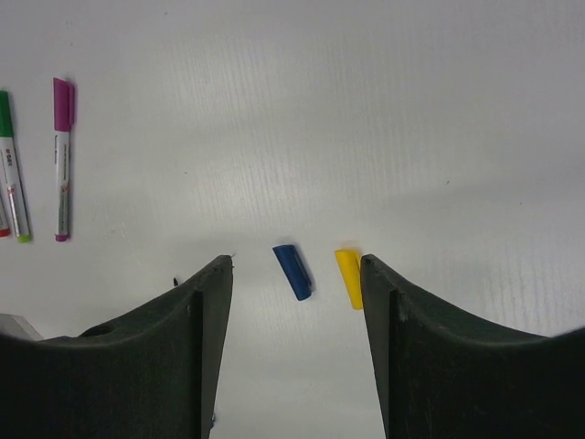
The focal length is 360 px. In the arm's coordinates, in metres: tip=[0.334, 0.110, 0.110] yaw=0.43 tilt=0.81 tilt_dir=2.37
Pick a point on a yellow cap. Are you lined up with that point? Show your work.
Yellow cap: at (348, 256)
Spot straight below the gripper: (348, 227)
Error right in the image ≈ 0.002 m
Error up in the image ≈ -0.018 m
Image right, in the arm's axes = (cos(yaw), sin(yaw)) = (cos(0.43), sin(0.43)) = (0.909, 0.417)
Image up, in the arm's axes = (-sin(yaw), cos(yaw)) = (-0.417, 0.909)
Move = error right × image right + error up × image up = 0.002 × (0.909, 0.417) + (-0.018) × (-0.417, 0.909) = (0.009, -0.016) m
Target = tip + move = (0.334, 0.110) + (0.009, -0.016) = (0.343, 0.094) m
Distance to move = √(0.009² + (-0.016)²) = 0.018 m
Lined up (within 0.02 m)? 0.018 < 0.02, so yes
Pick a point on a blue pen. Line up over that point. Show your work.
Blue pen: at (287, 255)
Spot straight below the gripper: (348, 227)
Error right in the image ≈ -0.040 m
Error up in the image ≈ -0.020 m
Image right, in the arm's axes = (cos(yaw), sin(yaw)) = (cos(0.43), sin(0.43)) = (0.909, 0.417)
Image up, in the arm's axes = (-sin(yaw), cos(yaw)) = (-0.417, 0.909)
Move = error right × image right + error up × image up = -0.040 × (0.909, 0.417) + (-0.020) × (-0.417, 0.909) = (-0.028, -0.035) m
Target = tip + move = (0.334, 0.110) + (-0.028, -0.035) = (0.306, 0.075) m
Distance to move = √((-0.028)² + (-0.035)²) = 0.045 m
Lined up before moving (within 0.02 m)? 0.045 ≥ 0.02, so no
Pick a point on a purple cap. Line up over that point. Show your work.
Purple cap: at (64, 91)
Spot straight below the gripper: (348, 227)
Error right in the image ≈ -0.233 m
Error up in the image ≈ 0.103 m
Image right, in the arm's axes = (cos(yaw), sin(yaw)) = (cos(0.43), sin(0.43)) = (0.909, 0.417)
Image up, in the arm's axes = (-sin(yaw), cos(yaw)) = (-0.417, 0.909)
Move = error right × image right + error up × image up = -0.233 × (0.909, 0.417) + 0.103 × (-0.417, 0.909) = (-0.255, -0.004) m
Target = tip + move = (0.334, 0.110) + (-0.255, -0.004) = (0.079, 0.106) m
Distance to move = √((-0.255)² + (-0.004)²) = 0.255 m
Lined up before moving (within 0.02 m)? 0.255 ≥ 0.02, so no
